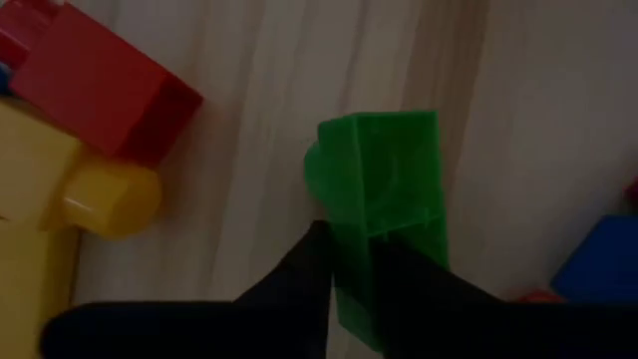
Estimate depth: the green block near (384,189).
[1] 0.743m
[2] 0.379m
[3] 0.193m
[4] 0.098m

[4]

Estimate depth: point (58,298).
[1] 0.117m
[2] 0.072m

[1]

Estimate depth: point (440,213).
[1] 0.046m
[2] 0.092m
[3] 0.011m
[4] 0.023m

[2]

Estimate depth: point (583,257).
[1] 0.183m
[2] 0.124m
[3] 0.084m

[2]

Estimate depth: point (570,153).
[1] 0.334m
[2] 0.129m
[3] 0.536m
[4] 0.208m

[2]

